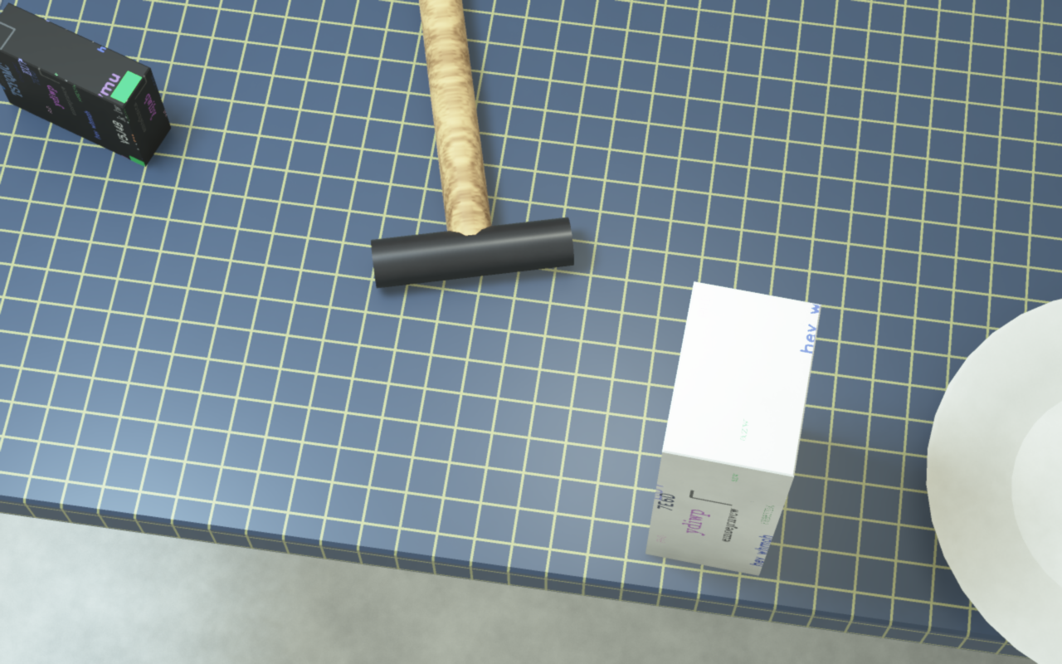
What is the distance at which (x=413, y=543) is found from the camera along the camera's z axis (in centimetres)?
106.4

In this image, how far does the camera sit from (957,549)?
104.1 cm

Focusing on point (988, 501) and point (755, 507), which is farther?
point (988, 501)

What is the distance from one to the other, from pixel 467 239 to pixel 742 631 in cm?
74.3

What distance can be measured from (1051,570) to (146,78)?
551 mm

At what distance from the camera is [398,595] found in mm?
1758

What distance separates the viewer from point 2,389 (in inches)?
43.27

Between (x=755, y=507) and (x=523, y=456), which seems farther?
(x=523, y=456)

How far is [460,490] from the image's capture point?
1075mm

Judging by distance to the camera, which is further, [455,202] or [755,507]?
[455,202]

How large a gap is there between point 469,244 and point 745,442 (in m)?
0.25

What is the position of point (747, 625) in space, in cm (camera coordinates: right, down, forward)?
(18.7, 25.4, 174.6)

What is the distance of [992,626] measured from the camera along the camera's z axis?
1.02 m

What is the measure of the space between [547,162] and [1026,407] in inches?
11.82

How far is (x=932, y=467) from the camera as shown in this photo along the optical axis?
1.06 m

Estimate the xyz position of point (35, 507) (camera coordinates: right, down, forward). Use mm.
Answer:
(-266, 94, 1080)

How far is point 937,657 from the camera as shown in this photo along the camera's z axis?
68.29 inches
